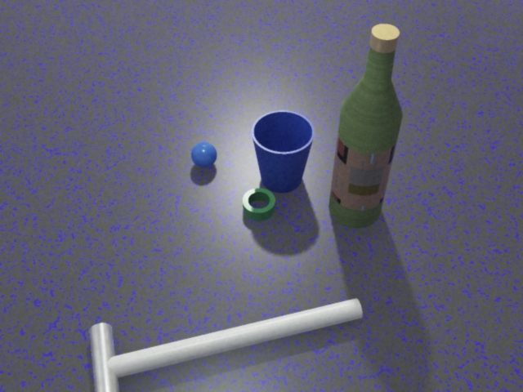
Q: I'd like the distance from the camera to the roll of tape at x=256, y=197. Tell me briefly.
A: The distance between the lens and the roll of tape at x=256, y=197 is 89.8 cm.
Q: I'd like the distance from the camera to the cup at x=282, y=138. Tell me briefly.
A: The distance between the lens and the cup at x=282, y=138 is 91.8 cm.
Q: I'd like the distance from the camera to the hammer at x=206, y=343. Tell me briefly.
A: The distance between the lens and the hammer at x=206, y=343 is 72.6 cm.
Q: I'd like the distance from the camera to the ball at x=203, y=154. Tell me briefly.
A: The distance between the lens and the ball at x=203, y=154 is 91.8 cm.
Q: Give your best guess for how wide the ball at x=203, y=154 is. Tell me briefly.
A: The estimated width of the ball at x=203, y=154 is 3.8 cm.
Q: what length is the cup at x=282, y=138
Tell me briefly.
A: The length of the cup at x=282, y=138 is about 11.8 cm.
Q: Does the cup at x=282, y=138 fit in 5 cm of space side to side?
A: No
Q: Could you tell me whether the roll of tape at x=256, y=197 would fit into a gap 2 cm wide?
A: No
